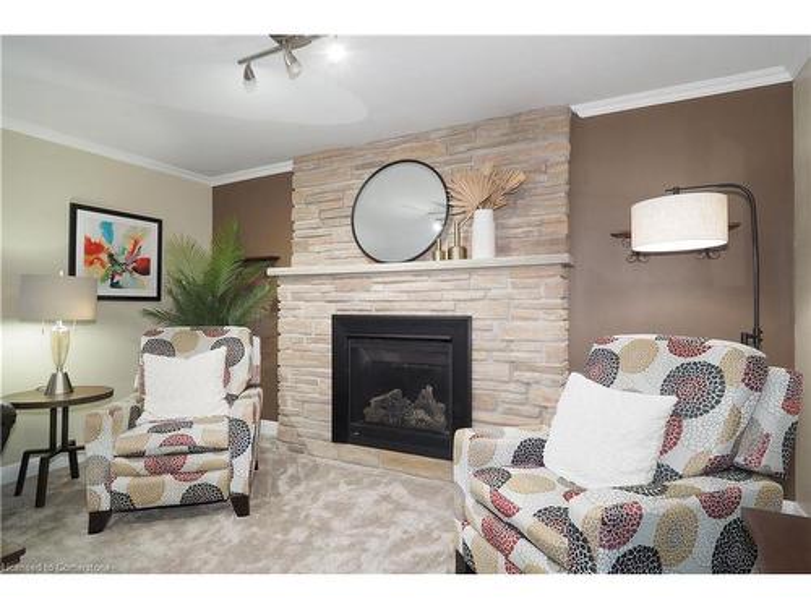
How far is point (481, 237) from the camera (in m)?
2.84
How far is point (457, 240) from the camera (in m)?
2.98
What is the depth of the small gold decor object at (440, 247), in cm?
303.9
